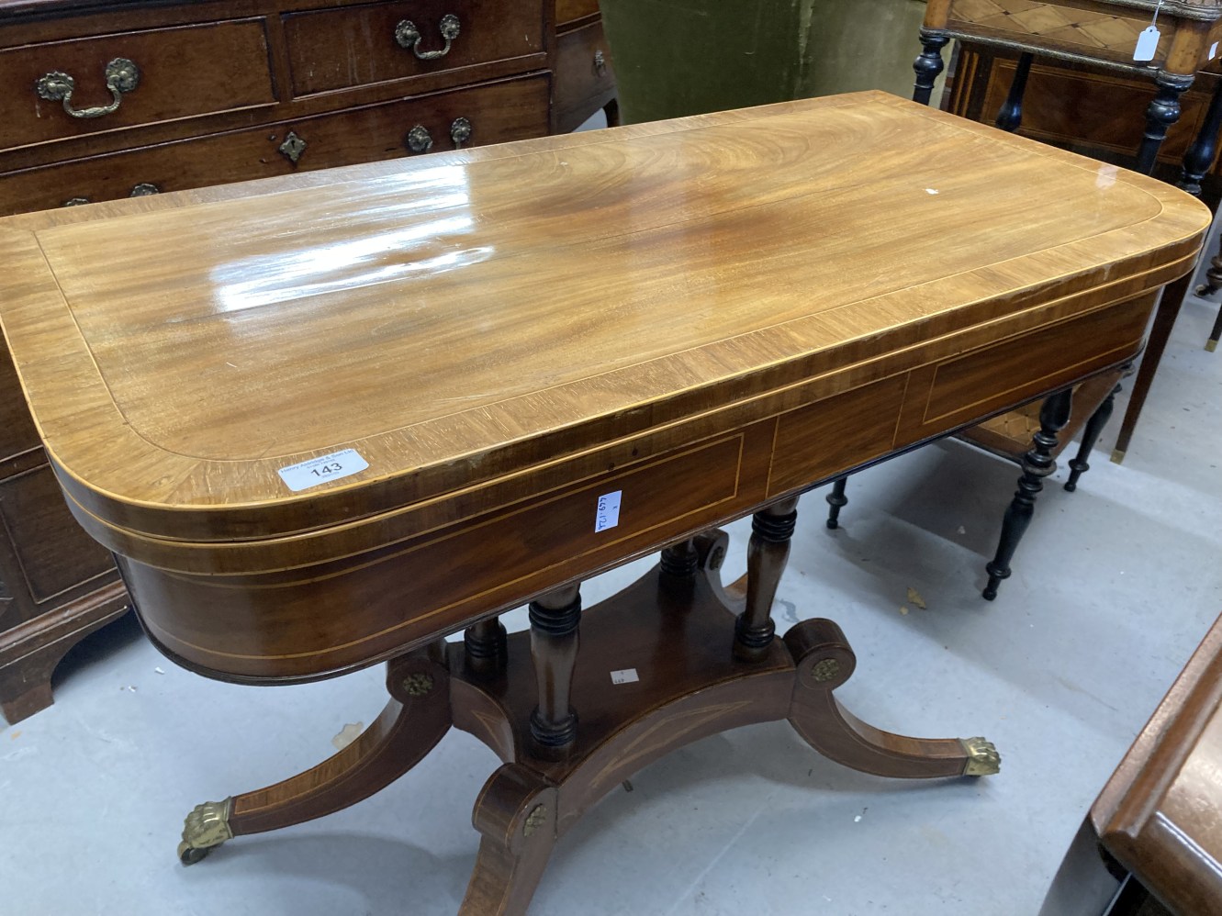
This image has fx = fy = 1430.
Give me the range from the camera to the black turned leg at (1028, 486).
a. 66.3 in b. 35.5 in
a
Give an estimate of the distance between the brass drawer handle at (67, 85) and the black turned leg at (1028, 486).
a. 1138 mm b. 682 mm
a
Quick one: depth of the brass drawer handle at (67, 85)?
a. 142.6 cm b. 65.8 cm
a
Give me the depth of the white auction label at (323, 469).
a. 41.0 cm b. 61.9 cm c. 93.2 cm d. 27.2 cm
c
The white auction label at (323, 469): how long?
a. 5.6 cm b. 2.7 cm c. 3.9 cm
a
